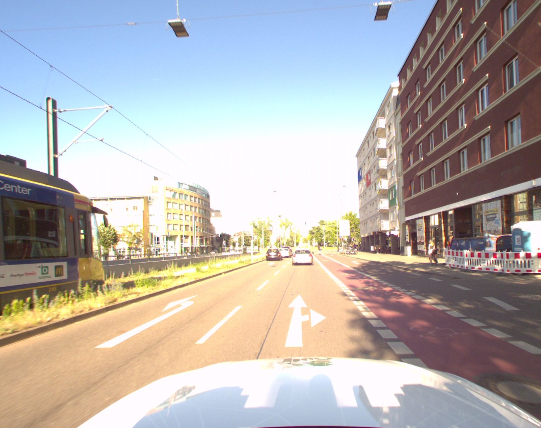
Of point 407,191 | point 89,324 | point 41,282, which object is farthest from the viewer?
point 407,191

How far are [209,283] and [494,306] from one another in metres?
10.2

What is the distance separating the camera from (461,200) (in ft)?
67.1

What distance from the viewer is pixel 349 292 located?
9.39 metres

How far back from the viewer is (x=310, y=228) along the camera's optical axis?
65887 millimetres

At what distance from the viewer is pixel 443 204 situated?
23.4 m

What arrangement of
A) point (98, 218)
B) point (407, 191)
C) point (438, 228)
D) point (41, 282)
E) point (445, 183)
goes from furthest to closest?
1. point (407, 191)
2. point (438, 228)
3. point (445, 183)
4. point (98, 218)
5. point (41, 282)

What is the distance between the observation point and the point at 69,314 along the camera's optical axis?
6483 millimetres

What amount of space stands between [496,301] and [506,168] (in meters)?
12.6

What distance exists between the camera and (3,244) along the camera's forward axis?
6.80m

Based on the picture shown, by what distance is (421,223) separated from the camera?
27.9m

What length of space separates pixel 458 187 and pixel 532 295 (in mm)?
15691

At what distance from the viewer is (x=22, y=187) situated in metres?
7.15

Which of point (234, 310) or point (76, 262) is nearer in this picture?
point (234, 310)

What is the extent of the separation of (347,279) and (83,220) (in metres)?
9.99

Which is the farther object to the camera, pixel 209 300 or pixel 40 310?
pixel 209 300

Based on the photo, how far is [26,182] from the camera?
7.27 m

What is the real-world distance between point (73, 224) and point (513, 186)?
19544mm

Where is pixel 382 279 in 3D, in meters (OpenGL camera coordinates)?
(5.14, -2.93, -12.84)

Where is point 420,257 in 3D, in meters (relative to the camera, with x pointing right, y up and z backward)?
(15.10, -4.25, -28.23)

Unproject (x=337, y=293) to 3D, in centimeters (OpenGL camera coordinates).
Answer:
(219, -252, -923)

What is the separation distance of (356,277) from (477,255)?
20.1 feet
